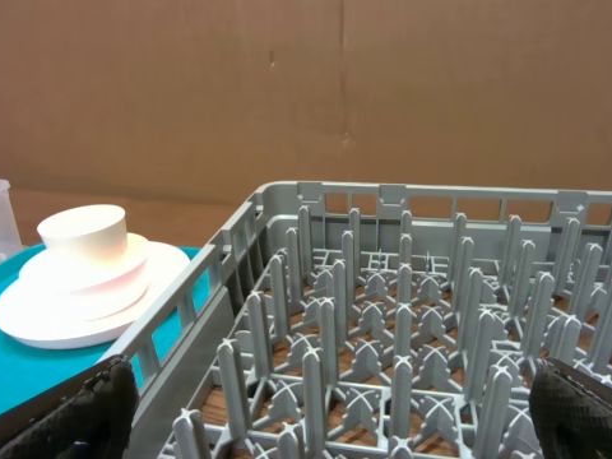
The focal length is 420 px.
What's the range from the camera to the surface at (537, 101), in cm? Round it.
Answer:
50 cm
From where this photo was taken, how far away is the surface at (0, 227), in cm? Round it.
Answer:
52 cm
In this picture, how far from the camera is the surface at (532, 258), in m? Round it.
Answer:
0.36 m
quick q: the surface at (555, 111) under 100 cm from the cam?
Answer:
yes
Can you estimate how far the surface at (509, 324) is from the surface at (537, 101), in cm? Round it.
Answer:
30 cm
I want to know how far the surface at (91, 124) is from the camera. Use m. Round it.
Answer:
0.74 m
